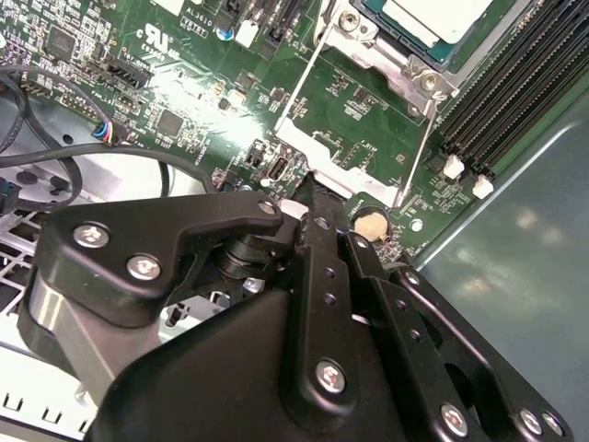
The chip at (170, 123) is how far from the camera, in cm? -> About 18.7 centimeters
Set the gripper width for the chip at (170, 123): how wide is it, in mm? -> About 11 millimeters
